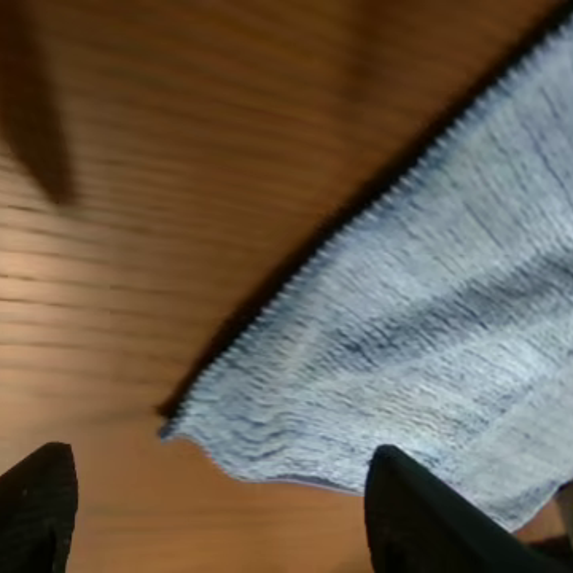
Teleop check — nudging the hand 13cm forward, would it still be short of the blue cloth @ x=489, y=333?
no

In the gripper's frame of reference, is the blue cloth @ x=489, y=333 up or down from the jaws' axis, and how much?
down by 2.6cm

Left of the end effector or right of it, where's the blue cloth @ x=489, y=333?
right

